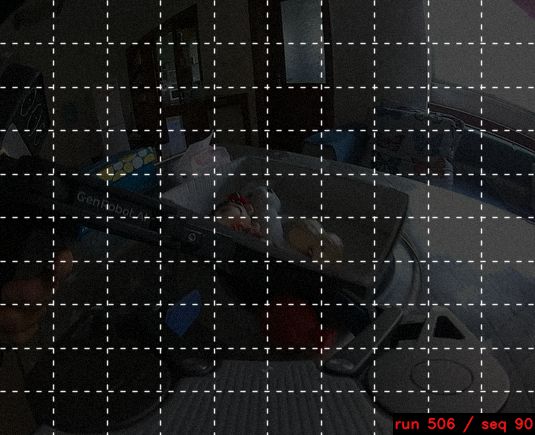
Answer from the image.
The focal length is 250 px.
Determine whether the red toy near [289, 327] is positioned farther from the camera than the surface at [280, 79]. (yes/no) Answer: No.
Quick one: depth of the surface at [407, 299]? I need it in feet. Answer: 0.8 ft.
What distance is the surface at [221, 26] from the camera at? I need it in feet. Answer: 6.6 ft.
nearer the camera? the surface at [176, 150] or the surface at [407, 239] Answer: The surface at [407, 239].
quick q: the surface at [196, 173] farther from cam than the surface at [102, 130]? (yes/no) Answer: No.
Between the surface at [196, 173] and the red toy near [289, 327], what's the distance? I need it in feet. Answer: 1.3 ft.
